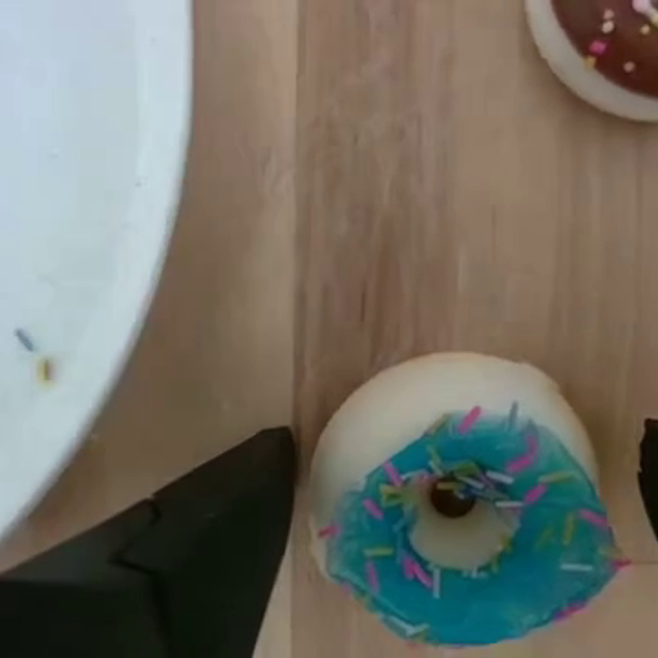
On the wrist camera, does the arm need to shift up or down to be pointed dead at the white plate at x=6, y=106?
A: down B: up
B
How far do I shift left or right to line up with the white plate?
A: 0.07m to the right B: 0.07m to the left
B
